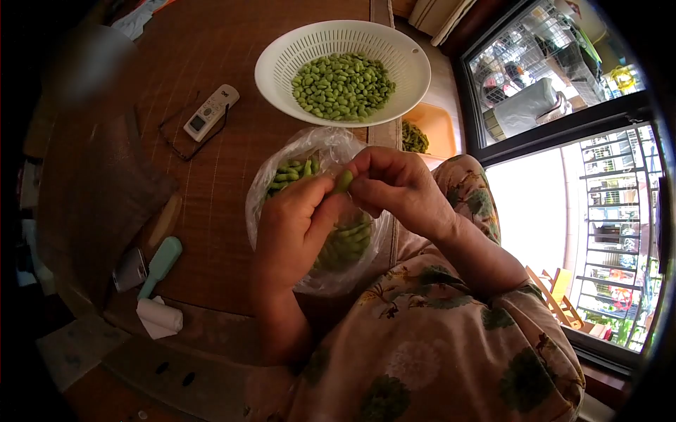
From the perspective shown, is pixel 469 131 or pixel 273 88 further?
pixel 469 131

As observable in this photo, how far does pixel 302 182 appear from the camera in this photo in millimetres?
201

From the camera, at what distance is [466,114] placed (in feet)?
2.977

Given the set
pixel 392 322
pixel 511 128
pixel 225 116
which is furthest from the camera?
pixel 511 128

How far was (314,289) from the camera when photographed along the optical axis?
315mm

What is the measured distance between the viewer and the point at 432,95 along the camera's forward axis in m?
0.984

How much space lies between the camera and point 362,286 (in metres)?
0.376

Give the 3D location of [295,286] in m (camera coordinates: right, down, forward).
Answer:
(-0.075, 0.095, 0.318)

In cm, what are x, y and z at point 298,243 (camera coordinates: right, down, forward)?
(-4.2, 1.7, 19.1)

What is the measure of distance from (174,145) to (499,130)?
1.518 m

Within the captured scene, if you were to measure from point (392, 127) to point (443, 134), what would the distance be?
53.4 centimetres

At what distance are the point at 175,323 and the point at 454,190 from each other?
66.1cm

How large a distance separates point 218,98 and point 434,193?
415 mm

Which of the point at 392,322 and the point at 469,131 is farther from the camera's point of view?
the point at 469,131

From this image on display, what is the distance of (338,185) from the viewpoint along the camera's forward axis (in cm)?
21.1

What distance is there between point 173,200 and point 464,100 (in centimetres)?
130.4

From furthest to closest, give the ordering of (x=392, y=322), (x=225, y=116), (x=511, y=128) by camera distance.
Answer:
(x=511, y=128) → (x=225, y=116) → (x=392, y=322)

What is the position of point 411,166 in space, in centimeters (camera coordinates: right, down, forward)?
(6.3, -5.5, 19.3)

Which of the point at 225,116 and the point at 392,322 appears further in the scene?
the point at 225,116

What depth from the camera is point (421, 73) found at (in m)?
0.290

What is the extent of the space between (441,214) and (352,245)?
0.563ft

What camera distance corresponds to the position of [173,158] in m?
0.318

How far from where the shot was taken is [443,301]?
0.238 meters
